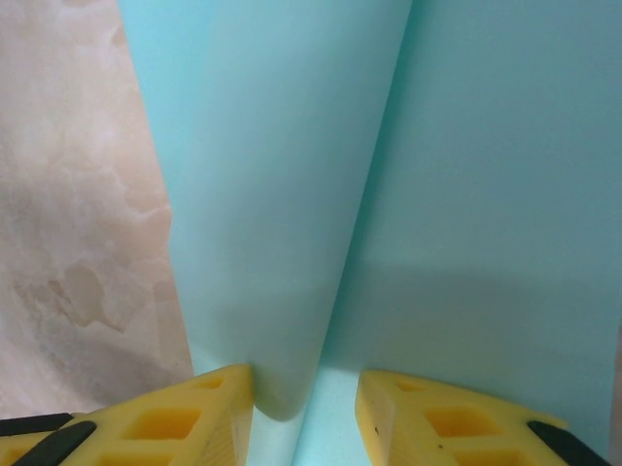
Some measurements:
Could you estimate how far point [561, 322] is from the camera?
Maybe 0.064 meters.
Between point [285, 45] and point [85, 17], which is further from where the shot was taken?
That would be point [85, 17].
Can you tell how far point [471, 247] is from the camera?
Roughly 0.067 meters from the viewpoint.
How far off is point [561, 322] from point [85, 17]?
Roughly 0.125 meters in a straight line.
